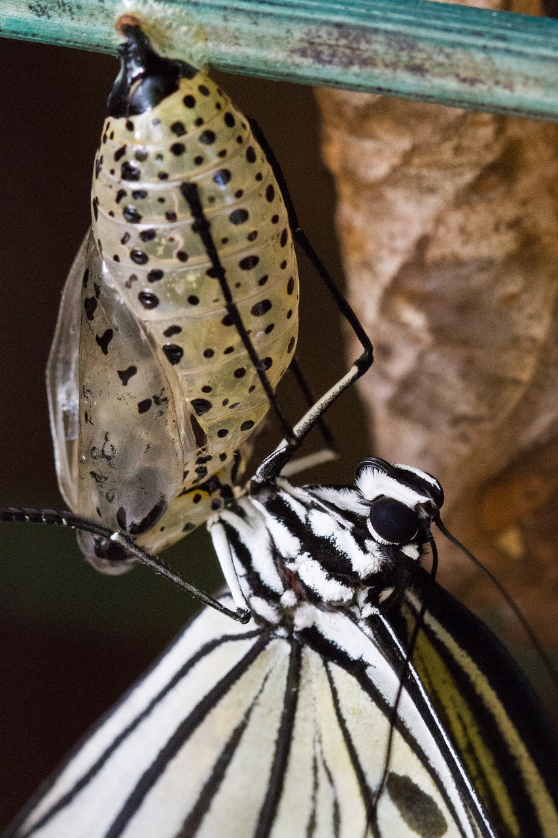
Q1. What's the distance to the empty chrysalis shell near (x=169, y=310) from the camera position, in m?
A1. 0.060 meters.

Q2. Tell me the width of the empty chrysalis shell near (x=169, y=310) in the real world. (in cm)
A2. 1.3 centimeters.

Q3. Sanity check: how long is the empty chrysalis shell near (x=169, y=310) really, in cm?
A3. 2.7 centimeters.

